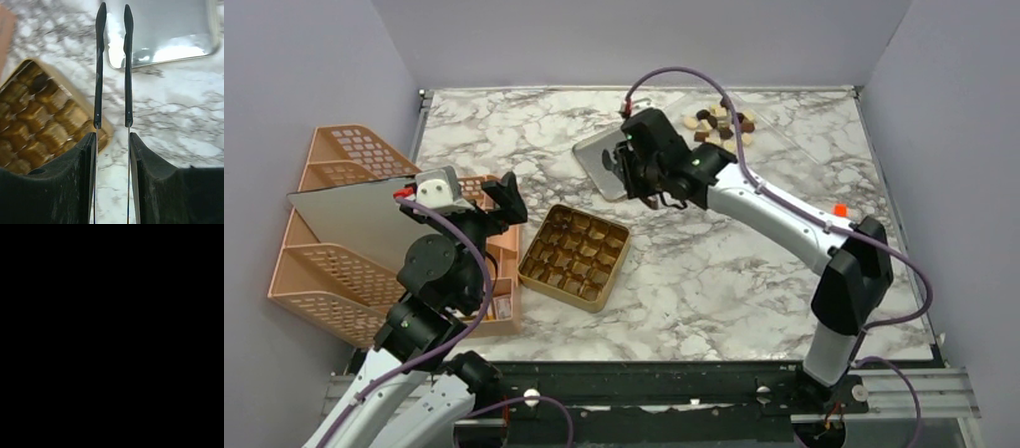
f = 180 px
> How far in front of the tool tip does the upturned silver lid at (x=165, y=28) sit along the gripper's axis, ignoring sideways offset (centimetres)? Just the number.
22.4
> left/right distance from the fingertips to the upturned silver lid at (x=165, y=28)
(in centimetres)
8.3 to the right
